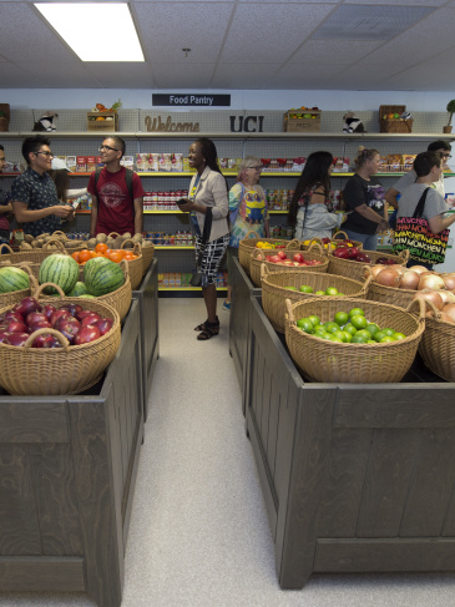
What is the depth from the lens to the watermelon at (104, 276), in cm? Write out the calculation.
Opposite edges: (84, 277), (124, 277)
Actual span across the line of sight ≈ 20.4 cm
Span in pixels = 124 - 84 = 40 px
Focal length ≈ 400 px
Distance from the camera = focal length · actual span / span in pixels = 400 · 20.4 / 40 = 204.0 cm
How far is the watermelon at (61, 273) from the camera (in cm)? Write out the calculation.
Opposite edges: (39, 273), (78, 273)
Actual span across the line of sight ≈ 19.9 cm
Span in pixels = 78 - 39 = 39 px
Distance from the camera = focal length · actual span / span in pixels = 400 · 19.9 / 39 = 204.1 cm
